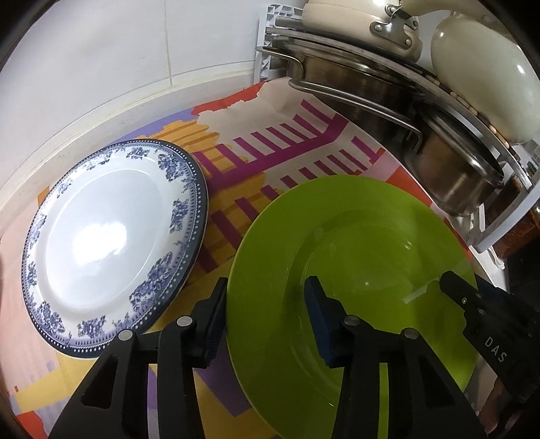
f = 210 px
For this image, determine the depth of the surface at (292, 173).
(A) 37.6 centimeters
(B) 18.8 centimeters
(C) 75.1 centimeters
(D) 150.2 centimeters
(B)
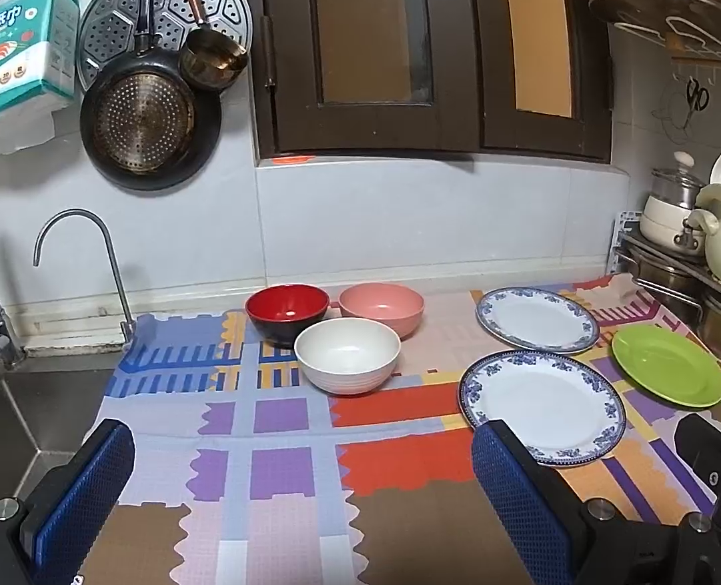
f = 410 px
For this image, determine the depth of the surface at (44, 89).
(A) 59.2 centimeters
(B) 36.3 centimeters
(B)
